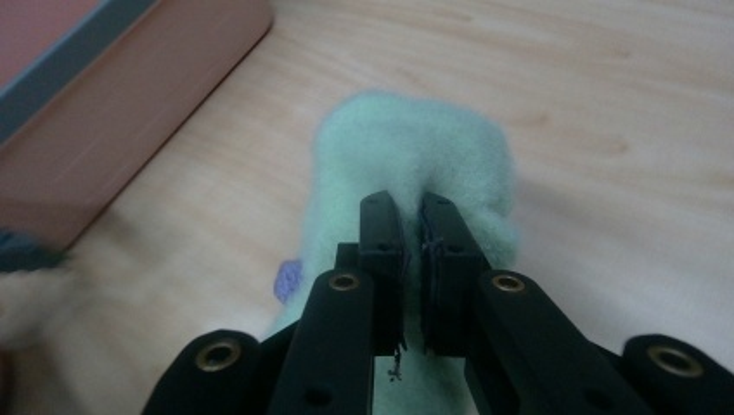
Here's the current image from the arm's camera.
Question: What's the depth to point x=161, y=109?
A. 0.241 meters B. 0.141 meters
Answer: A.

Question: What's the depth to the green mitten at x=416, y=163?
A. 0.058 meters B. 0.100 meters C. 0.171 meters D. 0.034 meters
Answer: B.

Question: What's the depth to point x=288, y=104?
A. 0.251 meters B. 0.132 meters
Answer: A.

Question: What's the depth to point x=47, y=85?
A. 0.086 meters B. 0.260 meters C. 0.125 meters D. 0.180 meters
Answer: D.

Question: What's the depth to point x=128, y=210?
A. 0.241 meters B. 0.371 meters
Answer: A.

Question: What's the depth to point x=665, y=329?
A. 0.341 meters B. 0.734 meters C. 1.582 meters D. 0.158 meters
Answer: D.

